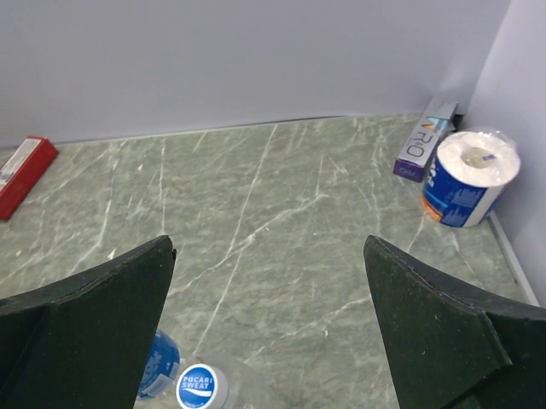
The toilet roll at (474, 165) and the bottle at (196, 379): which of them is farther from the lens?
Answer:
toilet roll
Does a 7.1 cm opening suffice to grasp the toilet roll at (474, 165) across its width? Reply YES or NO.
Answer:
NO
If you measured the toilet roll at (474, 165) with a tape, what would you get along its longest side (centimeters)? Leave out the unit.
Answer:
14.8
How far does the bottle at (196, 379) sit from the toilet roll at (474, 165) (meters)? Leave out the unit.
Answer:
0.424
